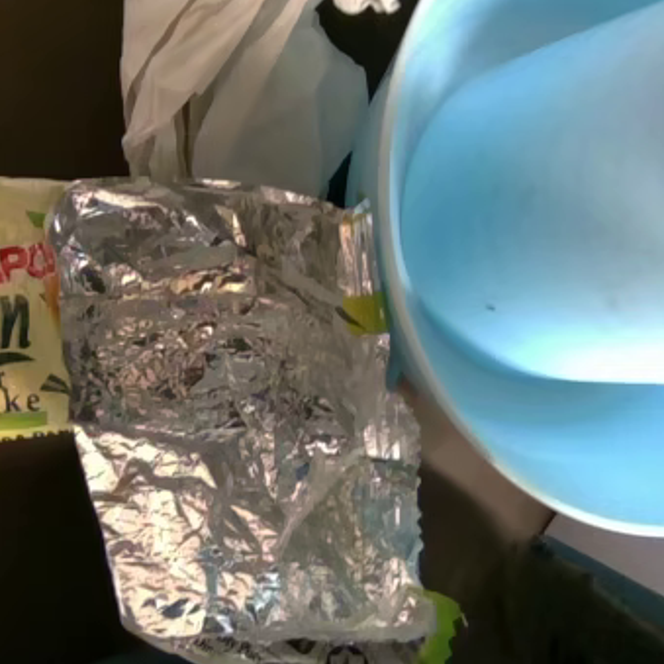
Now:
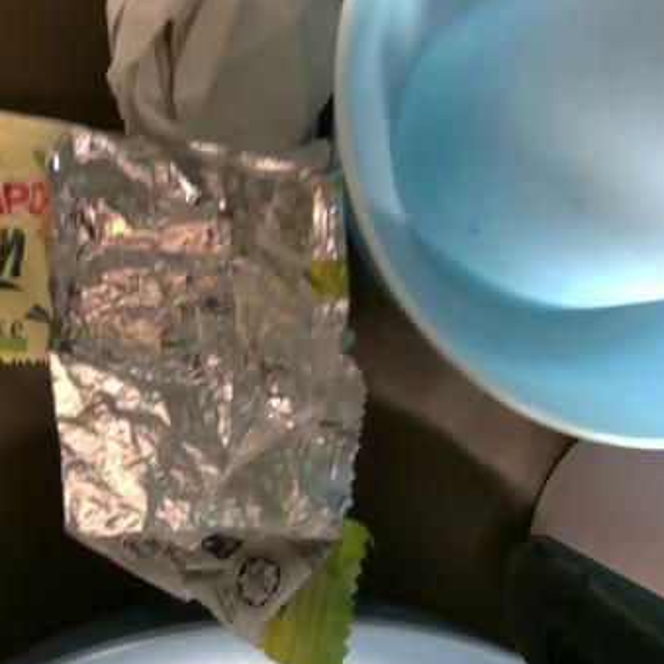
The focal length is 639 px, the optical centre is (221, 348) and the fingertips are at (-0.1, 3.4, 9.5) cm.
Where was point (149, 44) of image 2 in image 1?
[172, 118]
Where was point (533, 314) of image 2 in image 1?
[536, 384]
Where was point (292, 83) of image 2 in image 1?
[307, 151]
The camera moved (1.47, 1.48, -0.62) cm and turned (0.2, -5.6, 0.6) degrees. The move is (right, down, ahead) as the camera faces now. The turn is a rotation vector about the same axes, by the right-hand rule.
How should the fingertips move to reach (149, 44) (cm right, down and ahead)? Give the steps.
Same point in image 1: (172, 118)
Lens distortion: small
Without the rotation = (172, 118) rotated by (-0.2, 5.6, -0.6) degrees = (232, 121)
Shift in x = 232 − 149 = 83 px
Pixels from centre = 232 − 221 = 11 px
Depth = (focal length × move right − pixels from centre × move ahead) ÷ shift = (639 × 1.47 − 11 × (-0.62)) ÷ 83 = (939.33 − (-6.82)) ÷ 83 = 946.15 ÷ 83 = 11.4 cm
Right of the camera = (x − centre x) × depth ÷ focal length = (149 − 221) × 11.4 ÷ 639 = -1.3 cm
Down from the camera = (y − centre y) × depth ÷ focal length = (44 − 348) × 11.4 ÷ 639 = -5.4 cm
From the fingertips = (right, down, depth) − fingertips = (-1.3, -5.4, 11.4) − (-0.1, 3.4, 9.5) = (-1.2, -8.8, 1.9) cm
Would closing now pinch that exact spot? no
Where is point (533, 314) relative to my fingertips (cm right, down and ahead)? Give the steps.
Same point in image 1: (536, 384)
Lens distortion: small
Without the rotation = (536, 384) rotated by (-0.2, 5.6, -0.6) degrees = (618, 384)
Shift in x = 618 − 533 = 85 px
Pixels from centre = 618 − 221 = 397 px
Depth = (focal length × move right − pixels from centre × move ahead) ÷ shift = (639 × 1.47 − 397 × (-0.62)) ÷ 85 = (939.33 − (-246.14)) ÷ 85 = 1185.47 ÷ 85 = 13.9 cm
Right of the camera = (x − centre x) × depth ÷ focal length = (533 − 221) × 13.9 ÷ 639 = 6.8 cm
Down from the camera = (y − centre y) × depth ÷ focal length = (314 − 348) × 13.9 ÷ 639 = -0.7 cm
From the fingertips = (right, down, depth) − fingertips = (6.8, -0.7, 13.9) − (-0.1, 3.4, 9.5) = (6.9, -4.1, 4.4) cm
Would closing now pinch that exact spot? no
